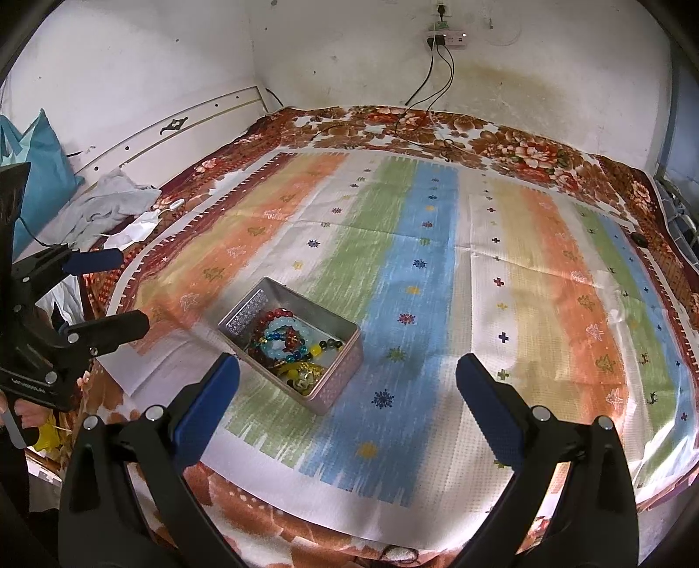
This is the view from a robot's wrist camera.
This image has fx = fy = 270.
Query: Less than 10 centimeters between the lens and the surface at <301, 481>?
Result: No.
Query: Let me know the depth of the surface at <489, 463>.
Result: 20.1 centimeters.
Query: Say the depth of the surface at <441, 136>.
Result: 89.2 centimeters.
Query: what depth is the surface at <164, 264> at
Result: 45.5 centimeters.
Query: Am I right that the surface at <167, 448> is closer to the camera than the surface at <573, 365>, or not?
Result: Yes.
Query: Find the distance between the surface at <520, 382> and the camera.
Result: 26.4 centimeters.
